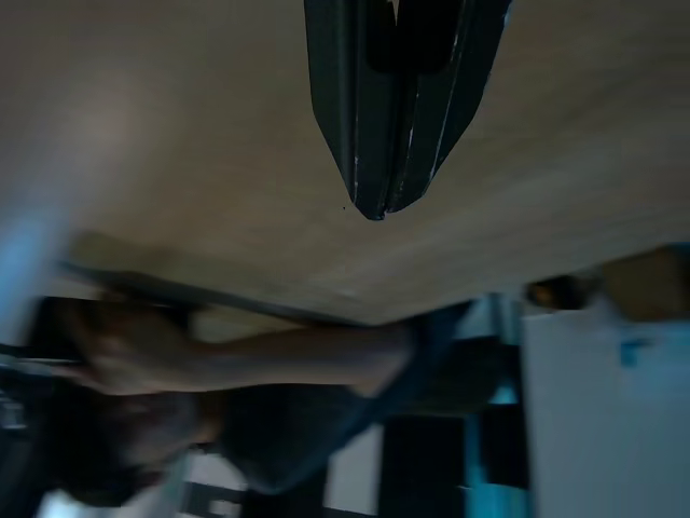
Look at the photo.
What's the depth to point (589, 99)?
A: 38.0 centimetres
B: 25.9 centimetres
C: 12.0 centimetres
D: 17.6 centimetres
D: 17.6 centimetres
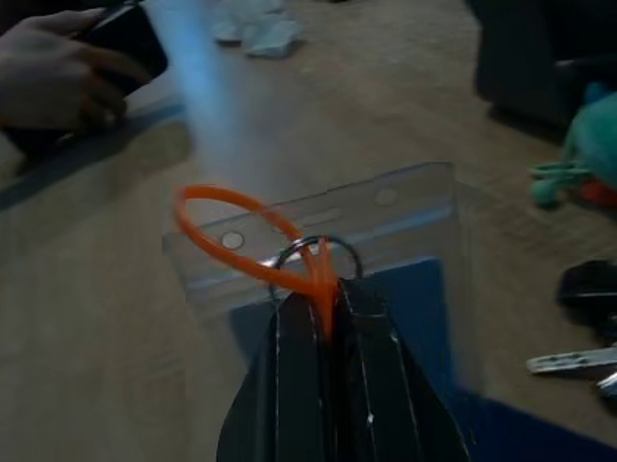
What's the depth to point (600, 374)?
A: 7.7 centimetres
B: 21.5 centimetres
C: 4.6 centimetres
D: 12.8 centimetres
B: 21.5 centimetres
